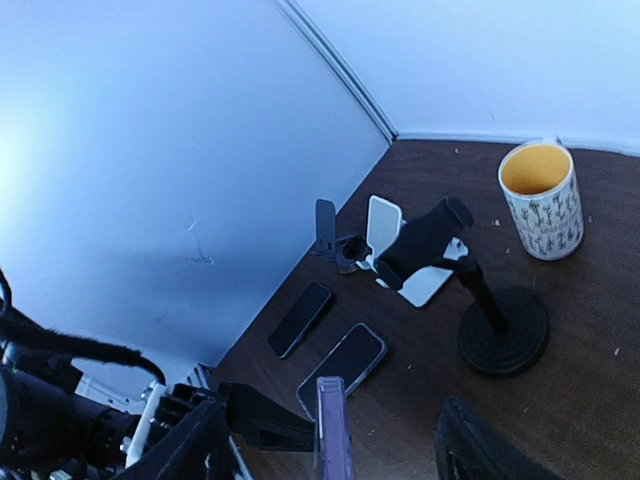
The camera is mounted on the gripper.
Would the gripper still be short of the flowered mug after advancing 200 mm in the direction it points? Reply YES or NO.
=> YES
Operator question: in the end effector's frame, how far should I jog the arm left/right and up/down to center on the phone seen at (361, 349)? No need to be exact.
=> right 48 mm; down 238 mm
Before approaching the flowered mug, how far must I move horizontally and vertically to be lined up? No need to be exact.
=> right 247 mm; up 18 mm
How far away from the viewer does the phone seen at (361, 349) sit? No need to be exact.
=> 455 mm
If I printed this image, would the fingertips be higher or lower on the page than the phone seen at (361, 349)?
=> lower
